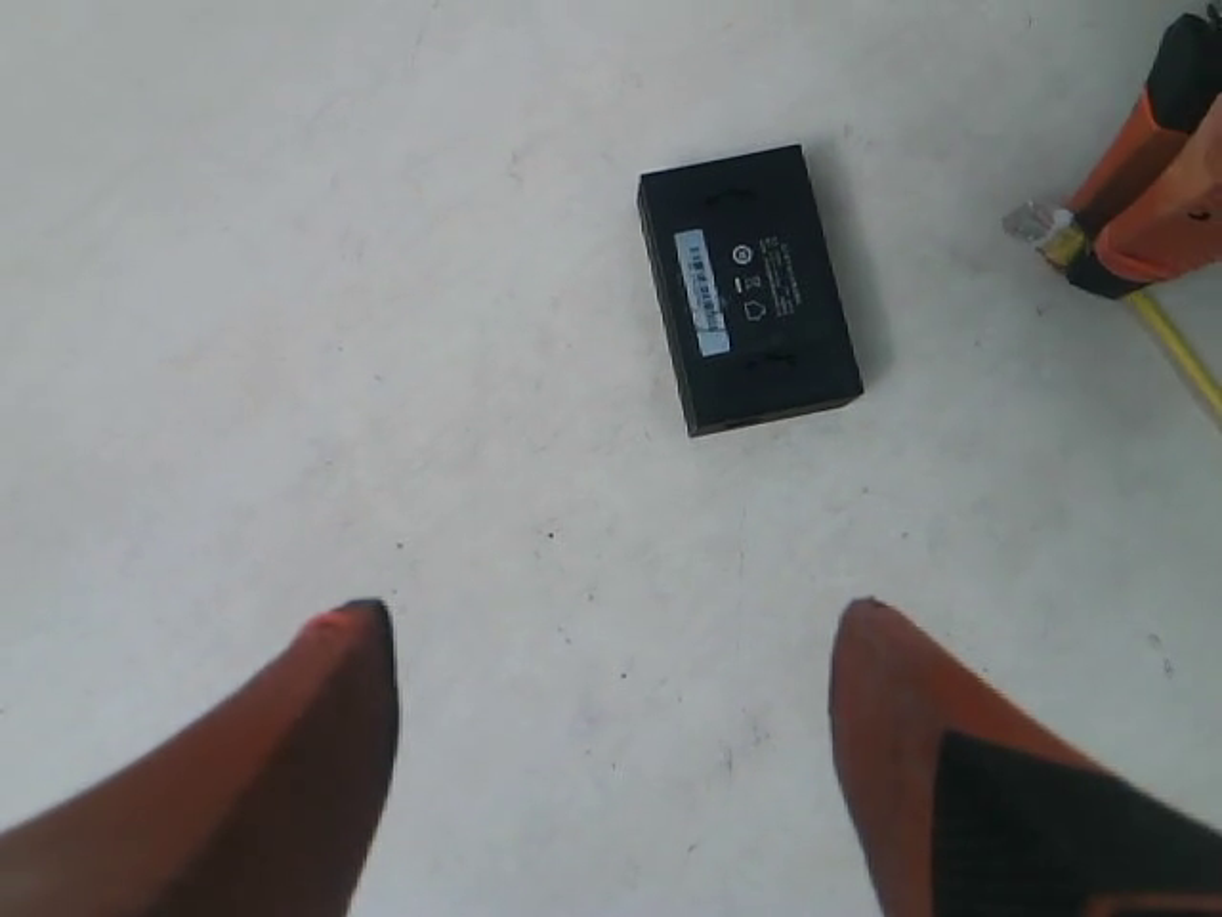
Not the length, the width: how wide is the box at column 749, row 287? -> I'd put it at 54 millimeters.
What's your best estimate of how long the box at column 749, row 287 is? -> Roughly 84 millimeters at its longest.
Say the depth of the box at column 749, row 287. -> Roughly 289 millimeters from the viewpoint.
